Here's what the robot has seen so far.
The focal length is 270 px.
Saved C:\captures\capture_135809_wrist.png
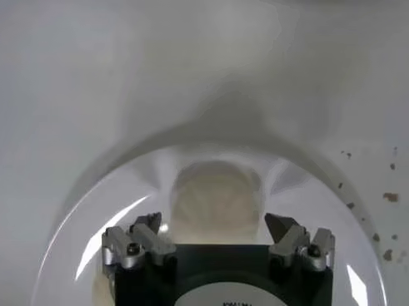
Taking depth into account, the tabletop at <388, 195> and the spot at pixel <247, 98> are 0.168 m apart.
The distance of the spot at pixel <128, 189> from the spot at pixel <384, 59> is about 0.277 m.
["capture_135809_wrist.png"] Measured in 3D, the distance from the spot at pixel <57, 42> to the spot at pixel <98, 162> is 0.126 m.
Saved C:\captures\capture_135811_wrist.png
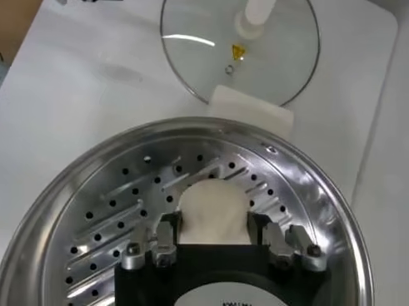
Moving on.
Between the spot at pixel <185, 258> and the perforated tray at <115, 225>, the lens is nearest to the spot at pixel <185, 258>.
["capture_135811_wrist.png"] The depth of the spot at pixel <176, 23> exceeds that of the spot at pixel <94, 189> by 0.199 m.
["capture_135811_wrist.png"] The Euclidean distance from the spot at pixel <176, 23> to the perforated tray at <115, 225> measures 0.352 m.
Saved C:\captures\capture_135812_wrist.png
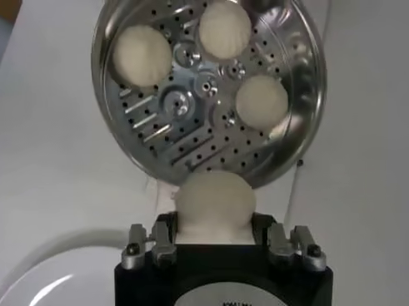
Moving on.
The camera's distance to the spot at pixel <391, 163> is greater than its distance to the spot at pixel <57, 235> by 0.198 m.
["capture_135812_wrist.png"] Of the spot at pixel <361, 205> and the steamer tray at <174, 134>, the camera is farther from the spot at pixel <361, 205>.
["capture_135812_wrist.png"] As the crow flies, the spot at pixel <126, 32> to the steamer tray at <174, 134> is 0.142 m.
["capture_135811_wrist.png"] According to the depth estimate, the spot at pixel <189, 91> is 0.455 m from the camera.
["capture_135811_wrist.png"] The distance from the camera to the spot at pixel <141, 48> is 0.447 m.
